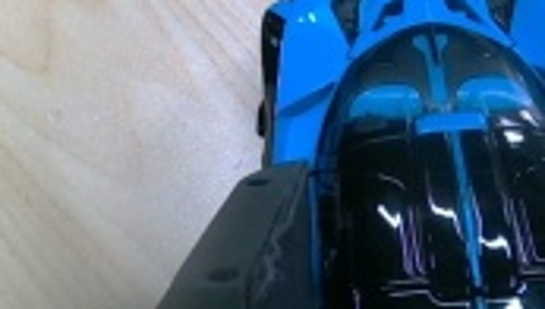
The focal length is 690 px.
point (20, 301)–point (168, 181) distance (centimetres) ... 3.6
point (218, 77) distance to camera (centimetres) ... 16.5
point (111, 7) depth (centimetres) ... 18.4
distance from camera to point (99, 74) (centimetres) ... 17.2
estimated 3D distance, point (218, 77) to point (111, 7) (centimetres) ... 3.8
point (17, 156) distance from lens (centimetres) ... 16.3
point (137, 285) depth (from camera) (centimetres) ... 14.0
